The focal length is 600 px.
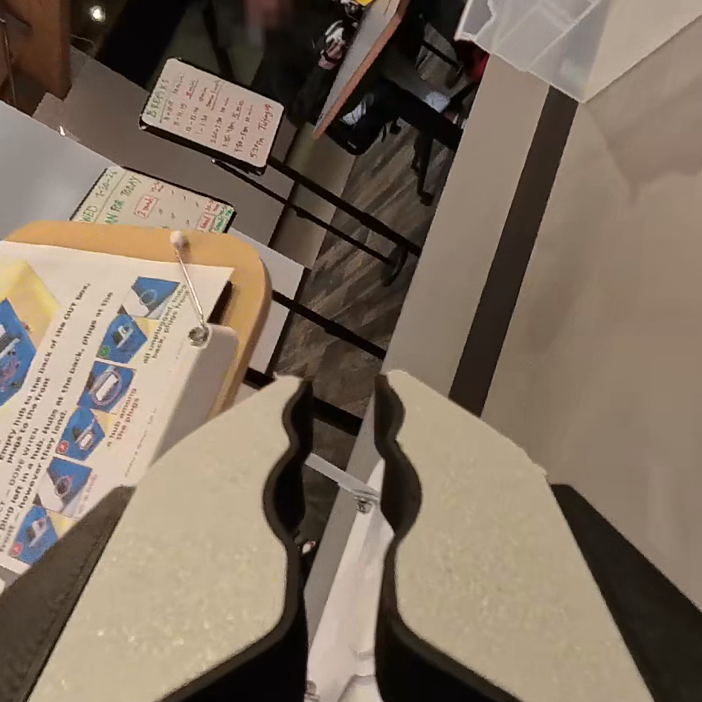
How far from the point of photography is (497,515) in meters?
0.085

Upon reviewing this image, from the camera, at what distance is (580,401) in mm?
300

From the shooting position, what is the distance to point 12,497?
0.313 meters

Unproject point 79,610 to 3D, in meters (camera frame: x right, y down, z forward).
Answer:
(-0.033, 0.032, 0.069)

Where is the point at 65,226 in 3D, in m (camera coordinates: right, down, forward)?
(-0.192, -0.080, 0.416)

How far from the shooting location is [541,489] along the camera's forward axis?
0.090 m

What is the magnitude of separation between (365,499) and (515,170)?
284mm

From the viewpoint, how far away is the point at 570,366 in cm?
32.0

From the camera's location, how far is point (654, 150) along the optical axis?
34.7 cm

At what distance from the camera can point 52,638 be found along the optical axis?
6.6 centimetres

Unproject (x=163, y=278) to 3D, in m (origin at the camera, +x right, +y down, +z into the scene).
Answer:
(-0.108, -0.038, 0.353)

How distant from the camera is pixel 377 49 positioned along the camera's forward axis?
214.4 cm

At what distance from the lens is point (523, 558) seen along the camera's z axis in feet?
0.254
